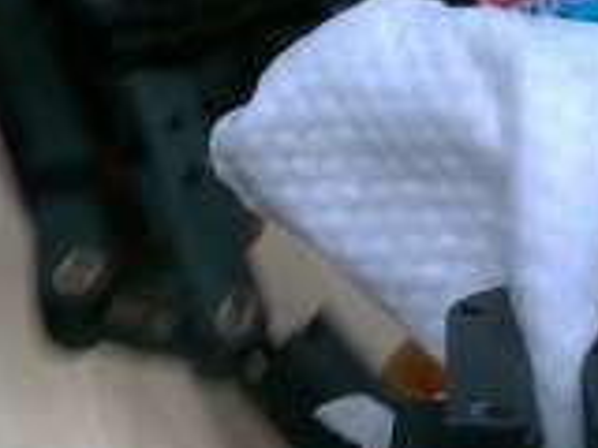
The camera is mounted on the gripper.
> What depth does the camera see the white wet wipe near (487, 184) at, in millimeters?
96 mm
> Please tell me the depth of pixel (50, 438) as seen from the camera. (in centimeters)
24.6 cm
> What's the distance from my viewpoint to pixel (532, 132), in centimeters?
8.9 cm
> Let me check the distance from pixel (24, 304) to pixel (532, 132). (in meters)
0.227 m
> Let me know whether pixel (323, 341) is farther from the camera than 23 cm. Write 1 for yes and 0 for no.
0
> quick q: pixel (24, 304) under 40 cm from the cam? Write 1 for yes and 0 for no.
1
